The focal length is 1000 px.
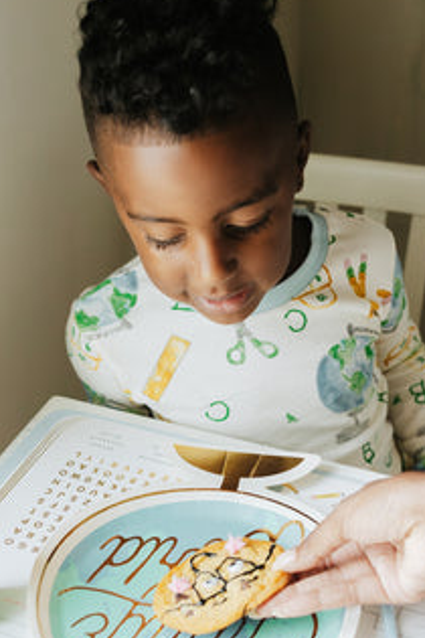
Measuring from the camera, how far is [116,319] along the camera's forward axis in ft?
3.49

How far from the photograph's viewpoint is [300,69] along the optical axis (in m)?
1.96

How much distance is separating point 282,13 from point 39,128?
796mm

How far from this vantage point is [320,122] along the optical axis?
198 cm

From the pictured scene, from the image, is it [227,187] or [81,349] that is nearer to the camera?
[227,187]

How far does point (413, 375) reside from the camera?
1125mm

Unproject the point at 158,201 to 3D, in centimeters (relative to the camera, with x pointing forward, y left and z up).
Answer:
(84, 4, 10)

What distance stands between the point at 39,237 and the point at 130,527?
44cm

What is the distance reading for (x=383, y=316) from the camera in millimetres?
1064

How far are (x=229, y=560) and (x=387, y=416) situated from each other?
1.38 feet

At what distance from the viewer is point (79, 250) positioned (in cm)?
126

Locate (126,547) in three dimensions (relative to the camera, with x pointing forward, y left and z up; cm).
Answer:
(84, 7, -19)

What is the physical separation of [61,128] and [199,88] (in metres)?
0.39

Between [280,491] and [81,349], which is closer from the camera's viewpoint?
[280,491]

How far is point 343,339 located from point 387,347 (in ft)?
0.27

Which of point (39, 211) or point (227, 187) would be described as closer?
point (227, 187)

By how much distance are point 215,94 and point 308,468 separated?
0.34 metres

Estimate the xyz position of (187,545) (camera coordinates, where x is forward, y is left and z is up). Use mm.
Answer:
(841, 21, -191)

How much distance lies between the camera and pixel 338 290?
1042mm

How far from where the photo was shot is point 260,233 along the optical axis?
35.2 inches

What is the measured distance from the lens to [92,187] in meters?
1.25
